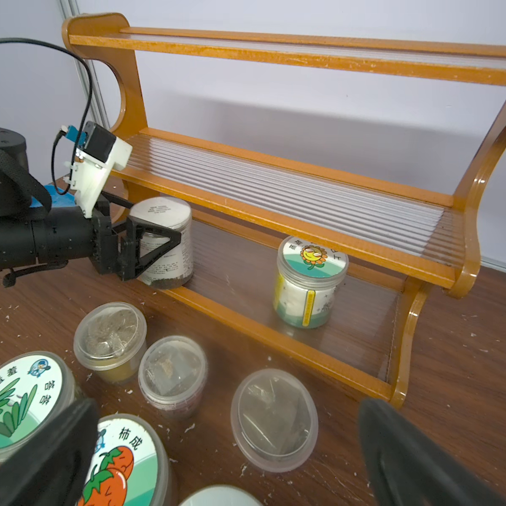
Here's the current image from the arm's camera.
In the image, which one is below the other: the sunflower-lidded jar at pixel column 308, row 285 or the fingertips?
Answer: The fingertips appear below the sunflower-lidded jar at pixel column 308, row 285 in the image.
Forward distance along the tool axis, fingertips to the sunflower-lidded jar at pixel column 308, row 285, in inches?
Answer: 8.7 inches ahead.
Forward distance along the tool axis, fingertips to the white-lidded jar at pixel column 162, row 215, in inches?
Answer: 12.5 inches ahead.
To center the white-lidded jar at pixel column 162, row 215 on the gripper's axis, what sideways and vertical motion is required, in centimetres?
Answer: The in-plane displacement from the gripper axis to the white-lidded jar at pixel column 162, row 215 amounts to 7.6 centimetres to the left and 4.4 centimetres down.
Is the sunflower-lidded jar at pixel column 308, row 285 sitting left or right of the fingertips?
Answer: Going by the photo, right.
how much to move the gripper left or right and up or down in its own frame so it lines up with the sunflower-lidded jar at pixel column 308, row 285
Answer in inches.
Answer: It's 4.2 inches to the right and 3.6 inches down in the gripper's frame.
